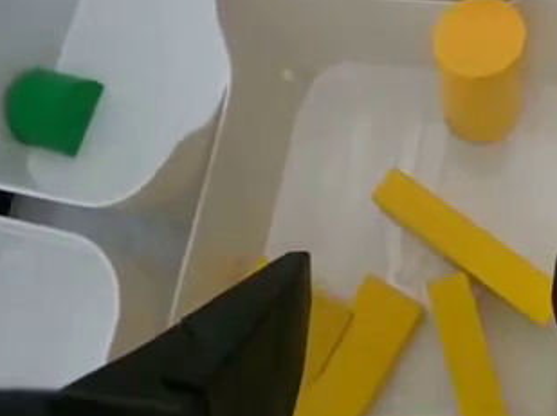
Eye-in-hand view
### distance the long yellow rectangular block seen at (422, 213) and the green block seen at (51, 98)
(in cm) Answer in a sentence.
Measured point to point, the long yellow rectangular block seen at (422, 213) and the green block seen at (51, 98) are 18.2 cm apart.

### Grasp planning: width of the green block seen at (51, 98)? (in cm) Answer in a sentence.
The green block seen at (51, 98) is roughly 3.9 cm across.

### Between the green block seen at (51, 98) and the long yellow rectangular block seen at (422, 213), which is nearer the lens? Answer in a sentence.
Of the long yellow rectangular block seen at (422, 213) and the green block seen at (51, 98), the shallower in depth is the long yellow rectangular block.

